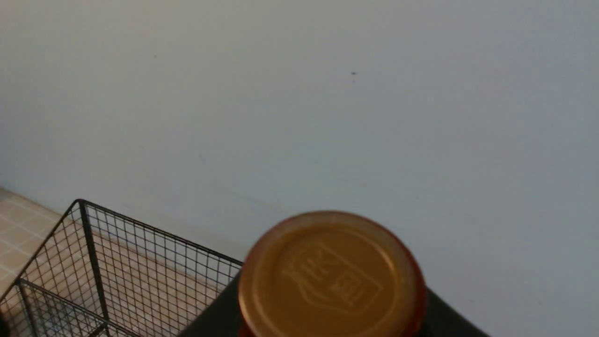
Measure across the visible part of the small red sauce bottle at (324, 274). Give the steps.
True size ≈ 3.4 cm
Endpoints: (241, 274), (421, 274)
Size in pixels = 421 - 241 = 180 px
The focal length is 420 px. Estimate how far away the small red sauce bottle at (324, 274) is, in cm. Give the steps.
Depth = focal length · true size / size in pixels = 420 · 3.4 / 180 = 7.9 cm
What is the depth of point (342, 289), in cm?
7.4
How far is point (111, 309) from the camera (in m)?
0.673
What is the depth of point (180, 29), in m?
0.525
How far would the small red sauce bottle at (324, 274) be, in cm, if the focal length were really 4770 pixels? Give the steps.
Depth = focal length · true size / size in pixels = 4770 · 3.4 / 180 = 90.1 cm
